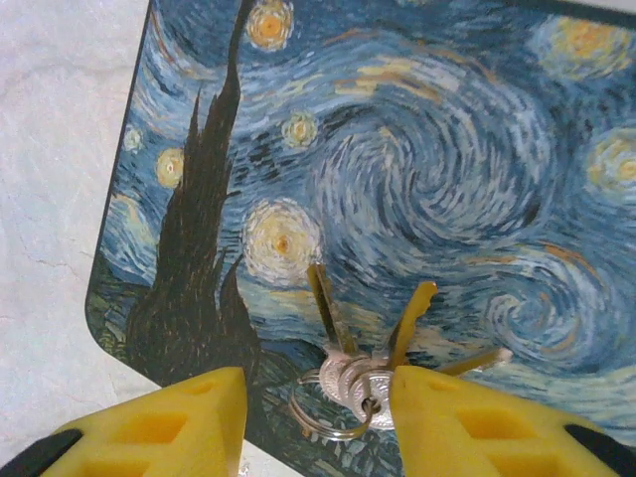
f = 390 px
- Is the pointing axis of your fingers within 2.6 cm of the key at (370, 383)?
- Yes.
